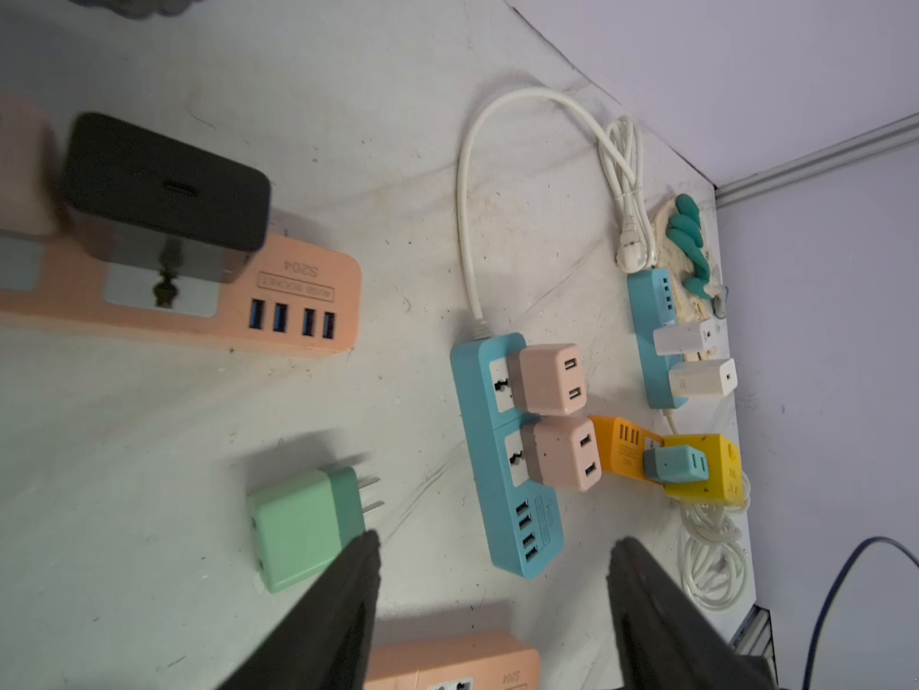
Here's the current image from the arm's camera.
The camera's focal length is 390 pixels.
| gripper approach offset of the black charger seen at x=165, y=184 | 0.06 meters |
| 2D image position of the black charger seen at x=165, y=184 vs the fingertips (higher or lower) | Higher |
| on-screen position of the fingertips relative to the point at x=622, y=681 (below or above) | Above |
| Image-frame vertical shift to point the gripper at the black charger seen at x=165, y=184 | Up |
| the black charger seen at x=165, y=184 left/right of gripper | Left |
